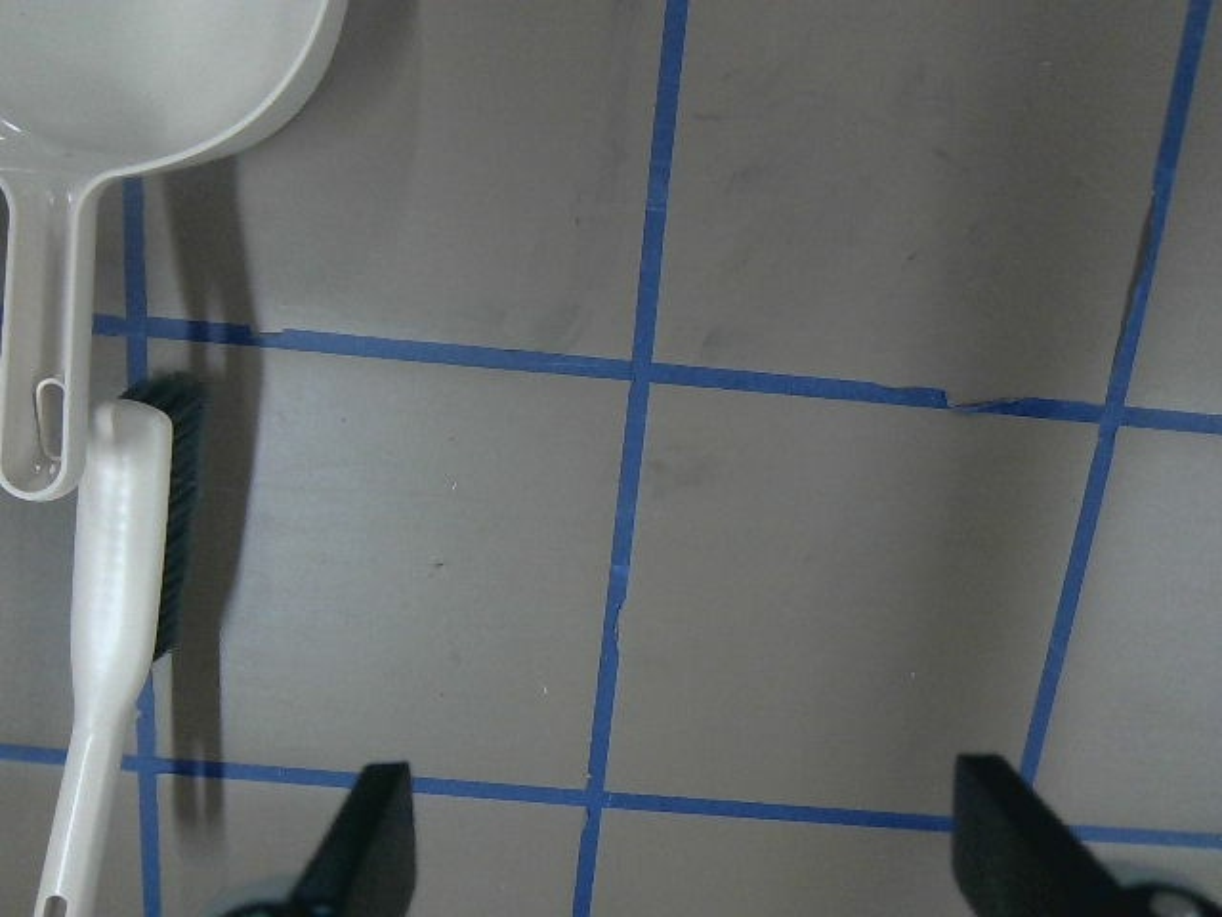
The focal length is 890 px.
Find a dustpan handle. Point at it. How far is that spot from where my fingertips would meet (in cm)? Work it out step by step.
Where the fingertips would meet: at (680, 780), depth ≈ 16.0 cm
Dustpan handle: at (52, 211), depth ≈ 34.7 cm
Forward = object depth - fingertip depth = 34.7 - 16.0 = 18.7 cm
Right of the fingertips ≈ -23.3 cm
Down from the fingertips ≈ -15.6 cm
Distance = √(forward² + right² + down²) = √(18.7² + (-23.3)² + (-15.6)²) = 33.7 cm
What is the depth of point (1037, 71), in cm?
40.4
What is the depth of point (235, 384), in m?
0.43
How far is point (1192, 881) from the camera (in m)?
0.51
